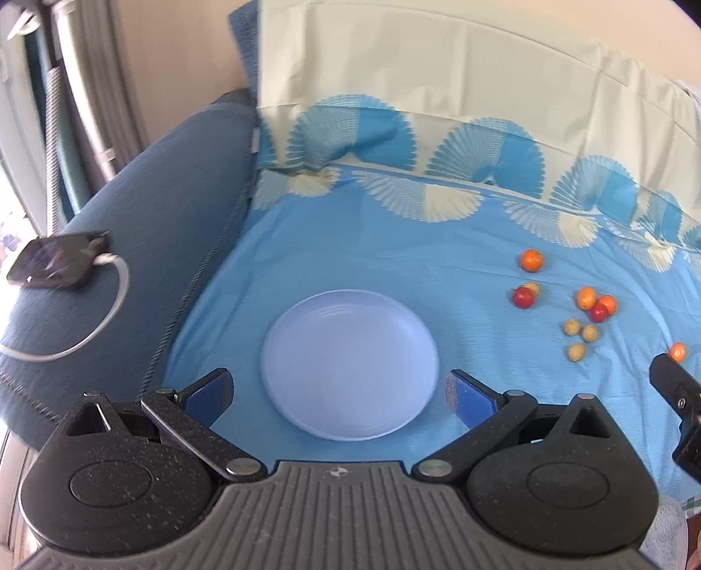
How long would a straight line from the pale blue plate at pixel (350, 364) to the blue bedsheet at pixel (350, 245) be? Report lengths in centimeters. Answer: 20.7
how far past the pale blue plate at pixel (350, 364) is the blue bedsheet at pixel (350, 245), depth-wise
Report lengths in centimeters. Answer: 13.6
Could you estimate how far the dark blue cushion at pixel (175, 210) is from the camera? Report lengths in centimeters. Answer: 36.9
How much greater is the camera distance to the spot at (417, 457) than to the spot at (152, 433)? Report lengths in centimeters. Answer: 21.8
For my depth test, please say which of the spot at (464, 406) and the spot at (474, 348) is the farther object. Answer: spot at (474, 348)
